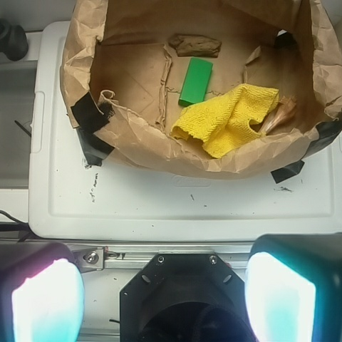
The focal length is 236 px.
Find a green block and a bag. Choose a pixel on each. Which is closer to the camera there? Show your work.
Green block: at (195, 81), depth: about 29.0 cm
Bag: at (150, 153), depth: about 18.3 cm
Depths: 18.3 < 29.0
Closer: bag
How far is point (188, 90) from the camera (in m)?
0.288
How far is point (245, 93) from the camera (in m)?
0.261
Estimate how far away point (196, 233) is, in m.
0.284
